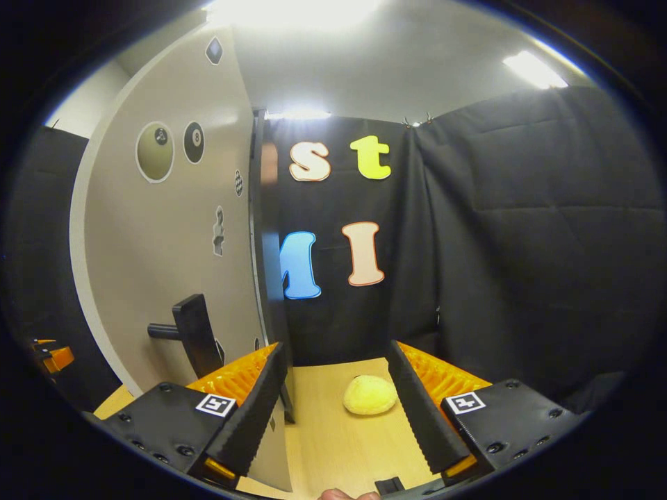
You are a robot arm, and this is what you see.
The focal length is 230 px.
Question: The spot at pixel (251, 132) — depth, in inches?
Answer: The camera is 14.0 inches from the spot at pixel (251, 132).

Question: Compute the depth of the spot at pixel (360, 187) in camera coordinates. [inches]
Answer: That's 38.6 inches.

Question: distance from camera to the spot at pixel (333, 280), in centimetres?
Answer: Close to 91.9 centimetres.

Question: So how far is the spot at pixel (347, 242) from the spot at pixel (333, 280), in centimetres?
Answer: Estimated: 19.2 centimetres.

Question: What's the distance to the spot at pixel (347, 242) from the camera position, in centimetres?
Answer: It's 94.4 centimetres away.

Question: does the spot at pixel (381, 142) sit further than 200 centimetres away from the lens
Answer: No.

